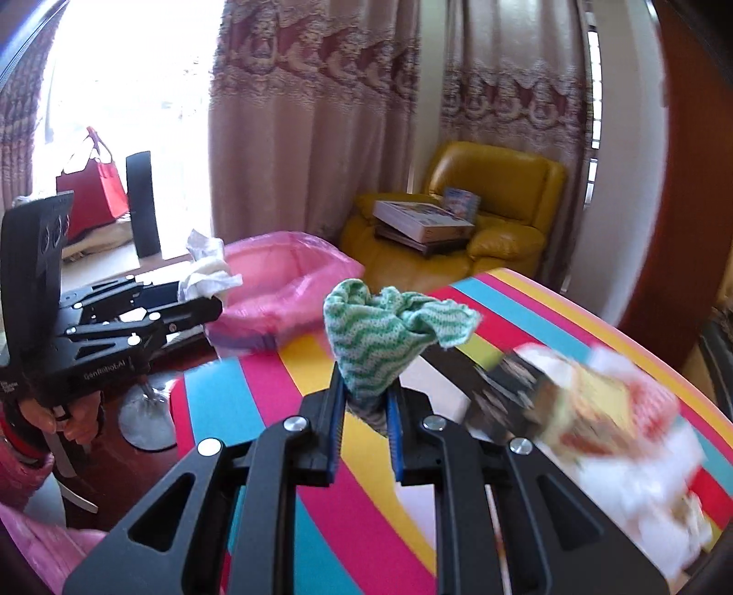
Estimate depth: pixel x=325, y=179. approximately 131.8 centimeters
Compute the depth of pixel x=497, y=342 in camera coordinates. approximately 32.0 centimeters
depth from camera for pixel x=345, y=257 approximately 43.6 centimeters
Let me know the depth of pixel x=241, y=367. approximately 26.9 centimeters
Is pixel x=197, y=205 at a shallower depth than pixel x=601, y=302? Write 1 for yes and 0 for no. 1
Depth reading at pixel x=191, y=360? approximately 114.7 centimeters
